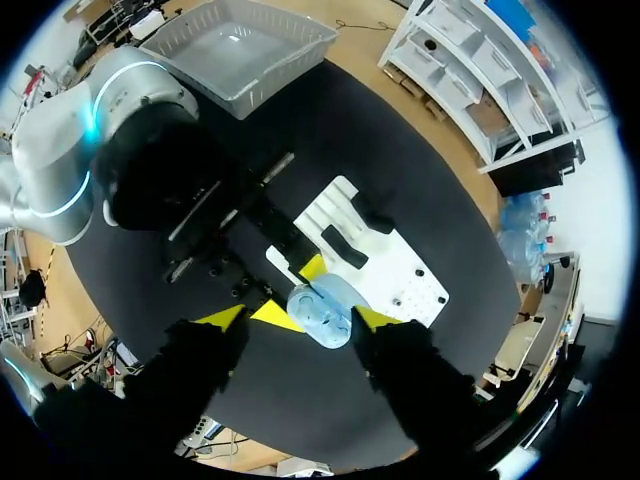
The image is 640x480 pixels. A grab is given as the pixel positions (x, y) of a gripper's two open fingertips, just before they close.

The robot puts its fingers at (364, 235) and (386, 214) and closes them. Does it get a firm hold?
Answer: Yes

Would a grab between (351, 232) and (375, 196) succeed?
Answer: Yes

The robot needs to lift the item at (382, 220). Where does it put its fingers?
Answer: [[356, 227], [375, 204]]

